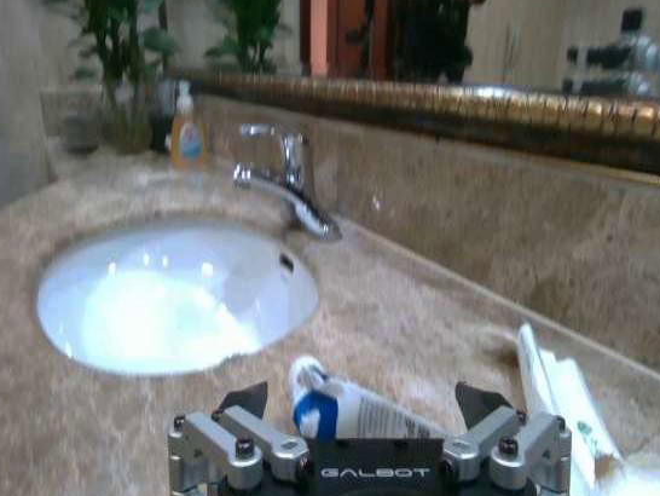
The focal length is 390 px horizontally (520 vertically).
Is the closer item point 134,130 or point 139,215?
point 139,215

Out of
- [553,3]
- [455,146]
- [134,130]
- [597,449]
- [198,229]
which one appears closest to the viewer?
[597,449]

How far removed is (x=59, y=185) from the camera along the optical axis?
2.781 ft

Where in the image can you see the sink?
(175, 295)

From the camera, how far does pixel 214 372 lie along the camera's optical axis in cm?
35.4

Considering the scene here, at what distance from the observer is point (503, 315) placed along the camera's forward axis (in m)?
0.427

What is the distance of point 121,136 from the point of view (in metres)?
1.149

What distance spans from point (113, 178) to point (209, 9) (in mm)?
753

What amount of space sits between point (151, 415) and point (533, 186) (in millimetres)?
402

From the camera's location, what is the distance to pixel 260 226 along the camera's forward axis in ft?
2.266

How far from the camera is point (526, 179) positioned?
418 millimetres

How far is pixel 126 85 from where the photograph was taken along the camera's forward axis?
1.135 m

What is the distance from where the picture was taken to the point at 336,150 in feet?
2.175

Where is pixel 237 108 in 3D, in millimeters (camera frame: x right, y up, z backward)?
(-208, 236, -900)

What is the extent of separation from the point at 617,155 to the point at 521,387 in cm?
18.0

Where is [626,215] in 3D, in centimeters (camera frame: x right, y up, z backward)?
(27.2, 2.2, -34.8)

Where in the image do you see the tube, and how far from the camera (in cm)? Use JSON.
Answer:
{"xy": [351, 411], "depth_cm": 25.3}

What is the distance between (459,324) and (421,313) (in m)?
0.043

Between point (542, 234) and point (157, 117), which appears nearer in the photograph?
point (542, 234)
